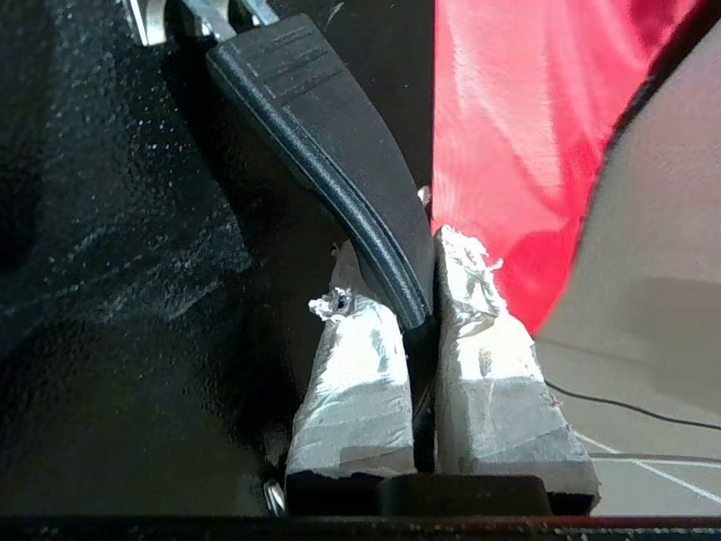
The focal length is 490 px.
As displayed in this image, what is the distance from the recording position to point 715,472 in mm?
447

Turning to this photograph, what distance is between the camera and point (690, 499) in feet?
1.56

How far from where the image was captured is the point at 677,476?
1.536 ft

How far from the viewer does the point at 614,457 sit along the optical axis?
1.698ft
